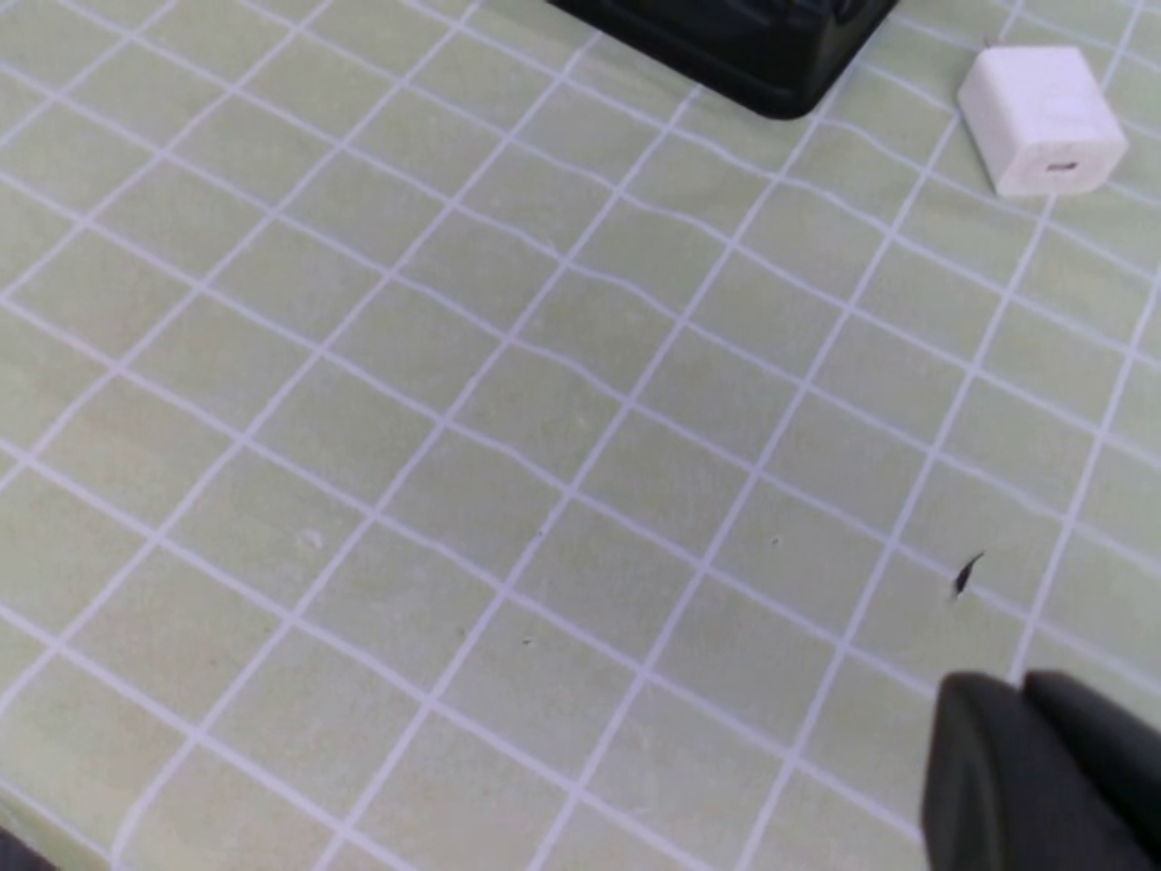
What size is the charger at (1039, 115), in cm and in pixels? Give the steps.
Real size ≈ 6.4 cm
Edges: (1009, 46), (1073, 194)
Apparent size = √((1073 − 1009)² + (194 − 46)²) = 161 px
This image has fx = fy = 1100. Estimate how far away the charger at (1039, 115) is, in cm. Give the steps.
Distance from the camera = focal length × real size / apparent size = 1100 × 6.4 / 161 = 43.7 cm
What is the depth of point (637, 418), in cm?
36.5
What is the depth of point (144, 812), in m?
0.285
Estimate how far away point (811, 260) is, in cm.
40.9
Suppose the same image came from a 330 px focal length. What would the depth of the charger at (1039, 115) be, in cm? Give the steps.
Distance from the camera = focal length × real size / apparent size = 330 × 6.4 / 161 = 13.1 cm
